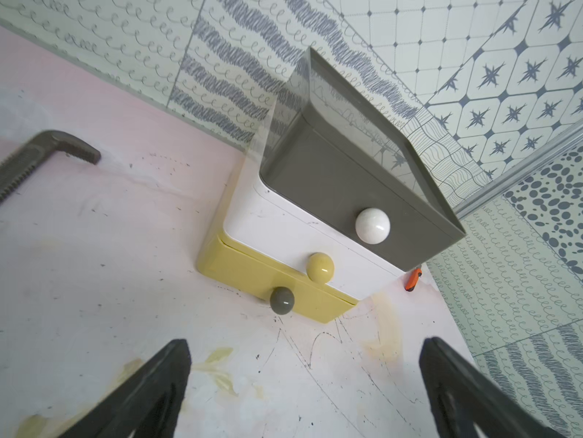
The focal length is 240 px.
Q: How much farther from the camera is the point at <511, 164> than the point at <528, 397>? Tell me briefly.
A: Around 0.112 m deeper.
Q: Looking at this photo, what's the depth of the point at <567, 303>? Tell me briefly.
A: Somewhere near 0.510 m.
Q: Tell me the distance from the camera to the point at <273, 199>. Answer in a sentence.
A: The depth is 0.207 m.
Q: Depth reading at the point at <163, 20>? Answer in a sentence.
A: The point at <163, 20> sits about 0.357 m away.
